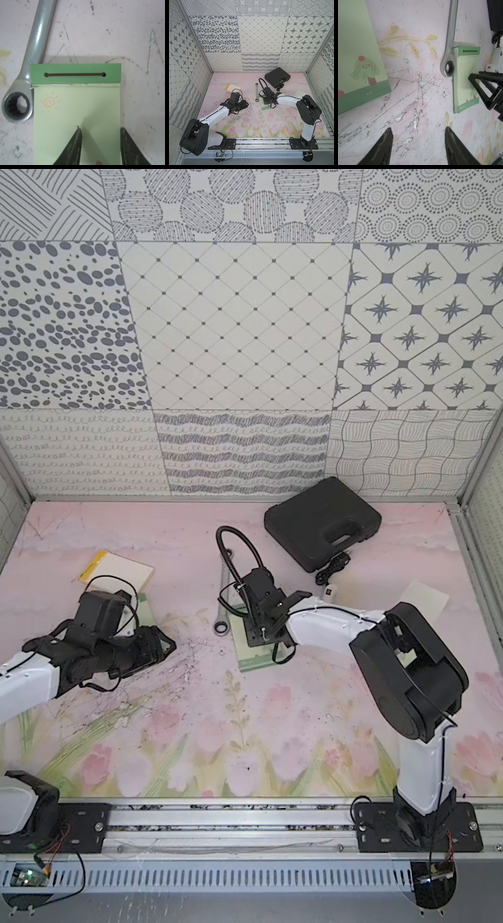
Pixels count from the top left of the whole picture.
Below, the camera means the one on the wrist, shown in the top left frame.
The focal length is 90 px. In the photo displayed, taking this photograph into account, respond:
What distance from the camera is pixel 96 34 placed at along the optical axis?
0.108m

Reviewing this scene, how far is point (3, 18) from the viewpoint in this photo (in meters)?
0.134

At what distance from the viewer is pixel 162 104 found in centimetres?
9.3

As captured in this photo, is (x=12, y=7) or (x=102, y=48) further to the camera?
(x=12, y=7)

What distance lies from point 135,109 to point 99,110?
0.044 m

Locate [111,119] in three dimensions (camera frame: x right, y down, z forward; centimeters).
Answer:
(3.0, 3.5, 9.2)

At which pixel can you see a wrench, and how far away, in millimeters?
(37, 35), 121 millimeters

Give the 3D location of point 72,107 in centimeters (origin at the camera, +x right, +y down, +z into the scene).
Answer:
(-0.9, 2.4, 10.0)

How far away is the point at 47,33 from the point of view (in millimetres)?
121

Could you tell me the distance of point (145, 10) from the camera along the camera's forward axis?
97 millimetres

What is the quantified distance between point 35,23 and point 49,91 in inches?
3.16

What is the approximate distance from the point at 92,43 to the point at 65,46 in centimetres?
3.2

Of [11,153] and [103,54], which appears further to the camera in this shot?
[11,153]

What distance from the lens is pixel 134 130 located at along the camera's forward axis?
0.327 feet

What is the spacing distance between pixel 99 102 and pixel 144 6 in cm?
11.8

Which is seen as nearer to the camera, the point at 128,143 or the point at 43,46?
the point at 128,143

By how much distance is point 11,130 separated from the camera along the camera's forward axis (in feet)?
0.426

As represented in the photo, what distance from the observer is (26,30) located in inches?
5.01
